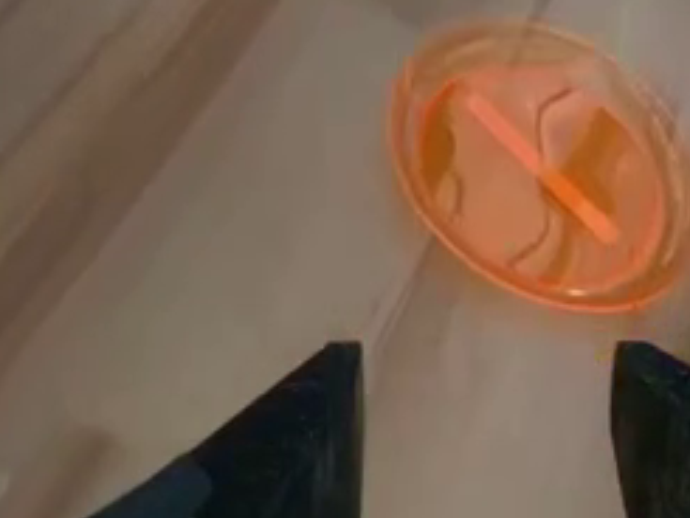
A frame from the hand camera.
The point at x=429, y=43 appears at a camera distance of 45.6 cm.
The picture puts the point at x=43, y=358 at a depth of 33.0 cm.
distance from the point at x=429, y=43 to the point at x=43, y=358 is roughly 24.1 cm
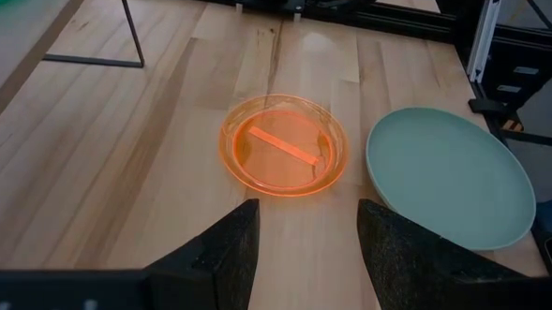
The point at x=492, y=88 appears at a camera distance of 66.6 cm.
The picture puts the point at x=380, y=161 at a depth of 37.8 cm.
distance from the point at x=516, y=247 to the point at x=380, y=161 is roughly 18.0 cm
